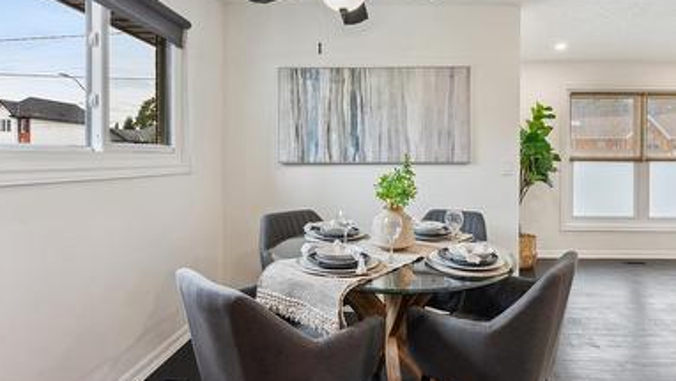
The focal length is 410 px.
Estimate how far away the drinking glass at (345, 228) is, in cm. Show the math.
Edge pixels: (340, 209), (347, 243)
Real size ≈ 20.2 cm
Apparent size = √((347 − 340)² + (243 − 209)²) = 35 px
Distance = focal length × real size ÷ apparent size = 410 × 20.2 ÷ 35 = 236.6 cm
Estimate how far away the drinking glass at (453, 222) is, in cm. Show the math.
Edge pixels: (453, 209), (453, 239)
Real size ≈ 16.8 cm
Apparent size = 239 − 209 = 30 px
Distance = focal length × real size ÷ apparent size = 410 × 16.8 ÷ 30 = 229.6 cm
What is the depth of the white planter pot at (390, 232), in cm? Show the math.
Edge pixels: (371, 229), (413, 229)
Real size ≈ 21.6 cm
Apparent size = 413 − 371 = 42 px
Distance = focal length × real size ÷ apparent size = 410 × 21.6 ÷ 42 = 210.9 cm
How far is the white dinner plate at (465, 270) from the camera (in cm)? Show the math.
Edge pixels: (425, 264), (511, 269)
Real size ≈ 36.7 cm
Apparent size = √((511 − 425)² + (269 − 264)²) = 86 px
Distance = focal length × real size ÷ apparent size = 410 × 36.7 ÷ 86 = 175.0 cm
